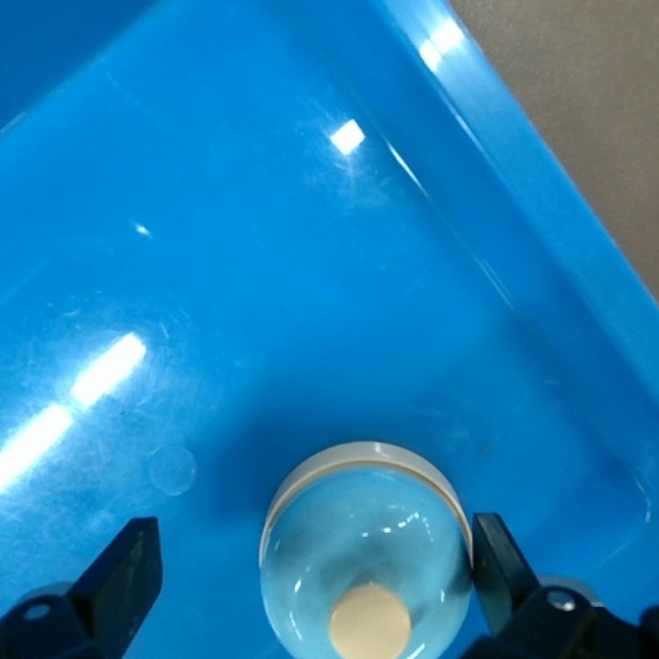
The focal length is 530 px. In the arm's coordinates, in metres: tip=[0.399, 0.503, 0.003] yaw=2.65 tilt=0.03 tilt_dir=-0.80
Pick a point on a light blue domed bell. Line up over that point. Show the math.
Light blue domed bell: at (368, 556)
Spot straight below the gripper: (315, 525)
Offset right in the image ~ 0.016 m
Offset up in the image ~ 0.005 m (measured in the arm's xy plane; from this camera angle, the point appears below the landing spot)
Image right, in the arm's axes = (cos(yaw), sin(yaw)) = (cos(2.65), sin(2.65)) = (-0.882, 0.472)
Image up, in the arm's axes = (-sin(yaw), cos(yaw)) = (-0.472, -0.882)
Move = offset right * image right + offset up * image up = 0.016 * (-0.882, 0.472) + 0.005 * (-0.472, -0.882) = (-0.016, 0.003) m
New position = tip + move = (0.399, 0.503) + (-0.016, 0.003) = (0.383, 0.506) m
Distance to move = sqrt((-0.016)**2 + 0.003**2) = 0.016 m
Lined up already (within 0.02 m)? 0.016 < 0.02, so yes
